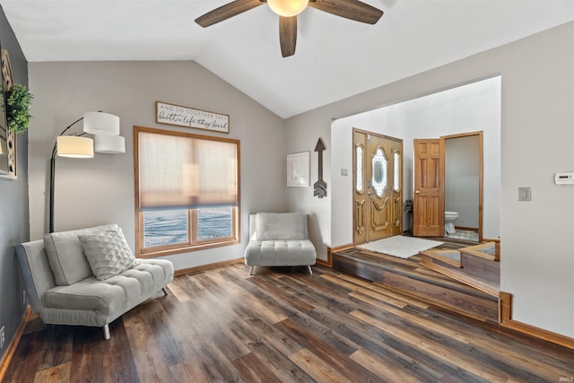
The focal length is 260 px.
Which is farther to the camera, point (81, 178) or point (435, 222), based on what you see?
point (435, 222)

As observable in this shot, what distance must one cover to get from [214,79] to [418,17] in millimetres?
2820

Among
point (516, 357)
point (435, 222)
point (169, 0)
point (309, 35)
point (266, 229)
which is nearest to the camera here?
point (516, 357)

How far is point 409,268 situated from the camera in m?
3.15

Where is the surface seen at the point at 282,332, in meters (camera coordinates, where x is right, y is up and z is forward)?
(-0.03, -1.21, 2.21)

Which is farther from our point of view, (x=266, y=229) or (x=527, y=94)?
(x=266, y=229)

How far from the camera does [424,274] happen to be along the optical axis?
2951 mm

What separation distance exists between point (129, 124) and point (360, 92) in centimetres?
300

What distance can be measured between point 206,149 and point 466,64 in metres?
3.31

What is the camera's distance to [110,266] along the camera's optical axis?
246cm

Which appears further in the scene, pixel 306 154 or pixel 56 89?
pixel 306 154

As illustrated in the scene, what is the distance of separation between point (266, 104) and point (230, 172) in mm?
1332

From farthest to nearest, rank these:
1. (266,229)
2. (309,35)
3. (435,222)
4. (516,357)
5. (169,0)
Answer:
(435,222) → (266,229) → (309,35) → (169,0) → (516,357)

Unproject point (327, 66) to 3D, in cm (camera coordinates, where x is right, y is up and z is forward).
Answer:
(49, 150, 310)

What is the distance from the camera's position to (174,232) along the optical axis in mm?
3729

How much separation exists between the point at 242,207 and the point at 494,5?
3.65 m

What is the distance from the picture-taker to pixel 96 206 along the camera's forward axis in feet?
10.0

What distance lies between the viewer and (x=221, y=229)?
4145 millimetres

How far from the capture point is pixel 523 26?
205cm

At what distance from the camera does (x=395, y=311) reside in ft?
8.38

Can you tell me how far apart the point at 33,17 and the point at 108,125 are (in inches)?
37.1

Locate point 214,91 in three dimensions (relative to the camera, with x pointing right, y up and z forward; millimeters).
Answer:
(-1102, 1533, 3938)

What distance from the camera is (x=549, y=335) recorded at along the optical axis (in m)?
2.03
